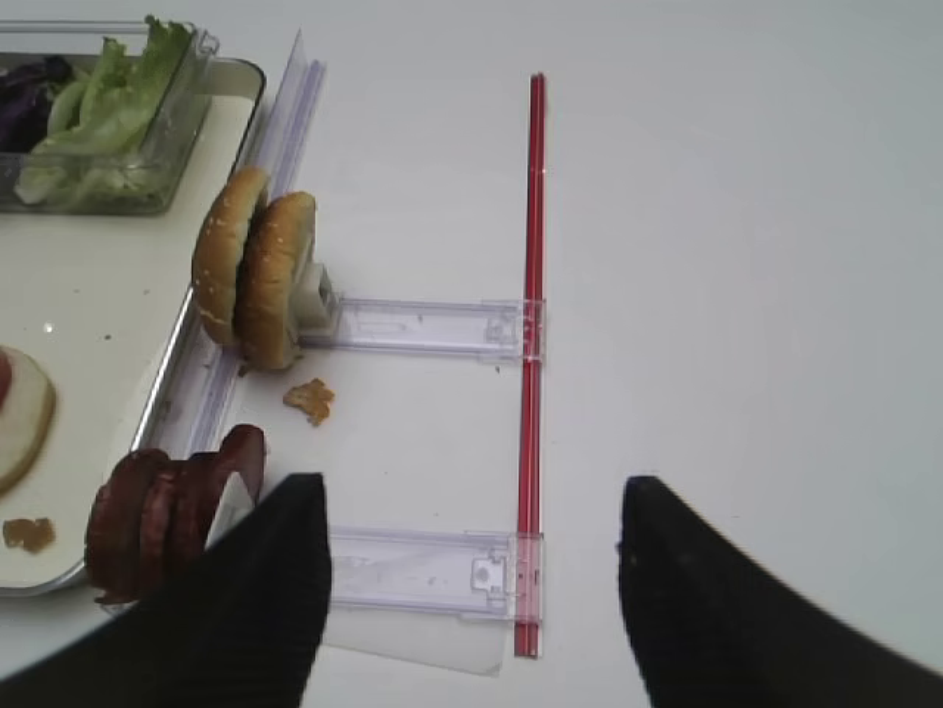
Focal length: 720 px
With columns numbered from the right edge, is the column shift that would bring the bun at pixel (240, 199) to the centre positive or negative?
negative
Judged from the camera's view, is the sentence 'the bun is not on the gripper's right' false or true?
true
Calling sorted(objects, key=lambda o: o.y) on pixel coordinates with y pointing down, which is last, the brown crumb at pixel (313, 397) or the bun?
the brown crumb
